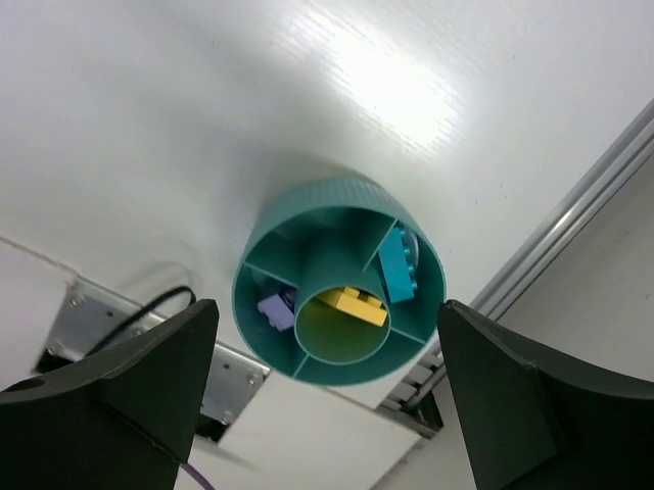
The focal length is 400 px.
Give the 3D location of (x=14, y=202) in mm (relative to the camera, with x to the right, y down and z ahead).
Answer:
(-266, -40, 331)

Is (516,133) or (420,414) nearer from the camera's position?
(516,133)

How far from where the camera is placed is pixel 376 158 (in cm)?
33.2

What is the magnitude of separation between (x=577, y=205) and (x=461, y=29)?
0.196 m

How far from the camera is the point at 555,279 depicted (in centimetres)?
42.0

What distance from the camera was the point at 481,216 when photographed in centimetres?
35.9

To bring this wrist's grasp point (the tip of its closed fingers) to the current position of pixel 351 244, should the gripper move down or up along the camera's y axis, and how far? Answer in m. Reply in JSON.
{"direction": "up", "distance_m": 0.026}

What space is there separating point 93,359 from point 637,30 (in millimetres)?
401

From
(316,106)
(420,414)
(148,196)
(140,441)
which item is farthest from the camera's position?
(420,414)

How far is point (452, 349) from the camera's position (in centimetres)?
13.3

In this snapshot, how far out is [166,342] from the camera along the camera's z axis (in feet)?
0.337

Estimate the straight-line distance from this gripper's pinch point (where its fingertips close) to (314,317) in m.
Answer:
0.143

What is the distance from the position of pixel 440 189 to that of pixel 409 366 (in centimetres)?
19.4

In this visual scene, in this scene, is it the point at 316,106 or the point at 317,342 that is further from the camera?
the point at 316,106

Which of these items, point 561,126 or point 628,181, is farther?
point 628,181

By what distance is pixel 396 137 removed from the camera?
12.82 inches

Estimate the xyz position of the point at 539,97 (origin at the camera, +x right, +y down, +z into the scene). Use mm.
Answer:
(163, -122, 318)

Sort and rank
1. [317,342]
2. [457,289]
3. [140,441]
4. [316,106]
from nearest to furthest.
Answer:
[140,441] < [317,342] < [316,106] < [457,289]

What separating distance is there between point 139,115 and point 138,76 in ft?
0.095

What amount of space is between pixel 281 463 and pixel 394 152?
37.7cm

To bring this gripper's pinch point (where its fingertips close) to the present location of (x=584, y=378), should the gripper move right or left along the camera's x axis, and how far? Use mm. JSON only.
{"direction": "right", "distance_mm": 50}

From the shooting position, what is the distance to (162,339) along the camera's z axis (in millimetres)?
103

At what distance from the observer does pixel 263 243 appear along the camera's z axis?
29.7cm

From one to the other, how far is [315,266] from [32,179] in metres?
0.248

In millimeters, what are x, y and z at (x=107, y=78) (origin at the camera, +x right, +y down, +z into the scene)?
(-169, -128, 296)

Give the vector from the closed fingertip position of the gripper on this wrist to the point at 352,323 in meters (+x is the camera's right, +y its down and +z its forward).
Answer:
(0.016, 0.032, 0.149)

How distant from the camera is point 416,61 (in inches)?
11.92
